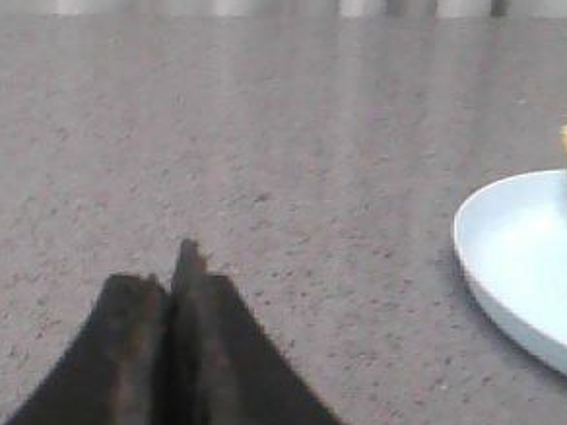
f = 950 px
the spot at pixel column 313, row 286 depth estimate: 418 millimetres
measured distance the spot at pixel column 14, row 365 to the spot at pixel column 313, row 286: 133 millimetres
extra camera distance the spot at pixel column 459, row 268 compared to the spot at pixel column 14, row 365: 92 millimetres
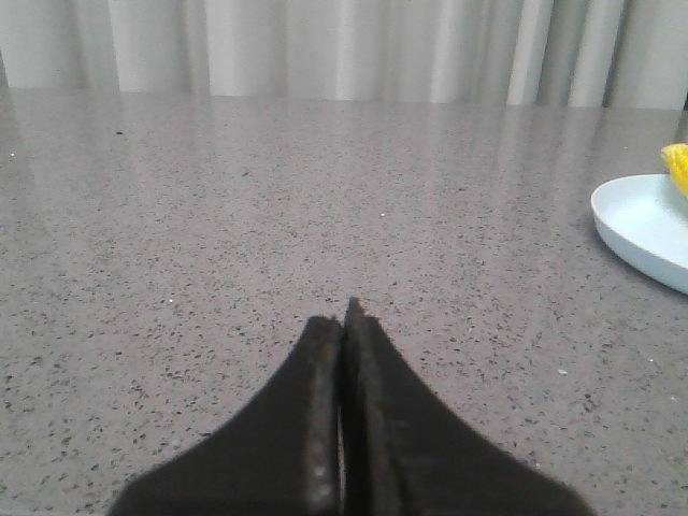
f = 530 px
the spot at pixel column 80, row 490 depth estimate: 173 millimetres
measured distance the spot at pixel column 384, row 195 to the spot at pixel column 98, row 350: 242 millimetres
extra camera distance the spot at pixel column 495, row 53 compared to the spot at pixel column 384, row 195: 312 millimetres
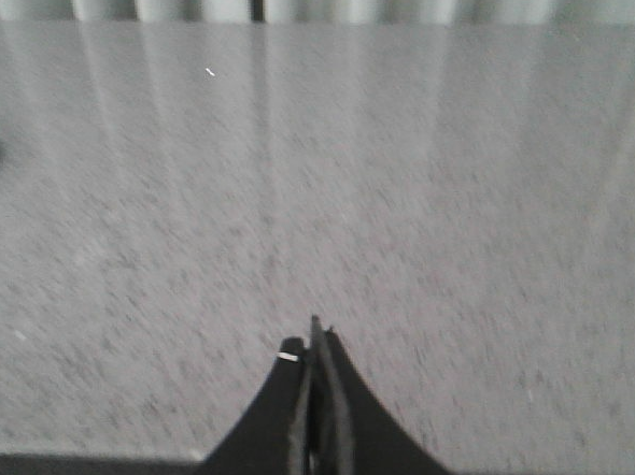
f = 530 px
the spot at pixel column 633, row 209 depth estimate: 335 millimetres
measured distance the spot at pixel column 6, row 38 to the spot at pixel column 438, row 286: 633 millimetres
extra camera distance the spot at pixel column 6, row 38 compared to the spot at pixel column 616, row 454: 440 millimetres
